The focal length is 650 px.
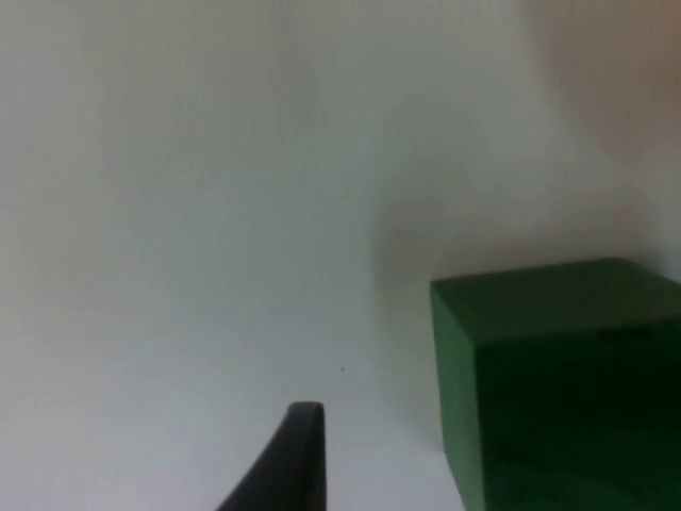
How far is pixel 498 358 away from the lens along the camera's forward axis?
4.71 inches

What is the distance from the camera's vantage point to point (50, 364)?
0.554 feet

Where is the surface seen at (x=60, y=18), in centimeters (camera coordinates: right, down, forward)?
(-6.7, -5.8, 15.5)

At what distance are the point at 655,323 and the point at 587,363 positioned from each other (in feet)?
0.046

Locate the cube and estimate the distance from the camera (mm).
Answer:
[563, 384], 120 mm

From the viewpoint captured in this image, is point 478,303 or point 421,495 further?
point 421,495

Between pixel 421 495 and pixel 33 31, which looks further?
pixel 421 495

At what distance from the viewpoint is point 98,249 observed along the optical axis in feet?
0.538

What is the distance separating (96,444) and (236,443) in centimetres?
3.7

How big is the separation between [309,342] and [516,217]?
0.062m

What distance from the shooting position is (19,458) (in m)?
0.173

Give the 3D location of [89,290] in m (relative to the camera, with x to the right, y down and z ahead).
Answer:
(-0.064, 0.006, 0.166)

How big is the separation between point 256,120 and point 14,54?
5.9cm

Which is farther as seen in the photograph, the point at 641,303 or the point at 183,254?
the point at 183,254

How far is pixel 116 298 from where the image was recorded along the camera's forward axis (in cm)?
16.6

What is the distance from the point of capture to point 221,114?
0.159 m

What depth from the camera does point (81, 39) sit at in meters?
0.155

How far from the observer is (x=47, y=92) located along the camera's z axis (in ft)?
0.516
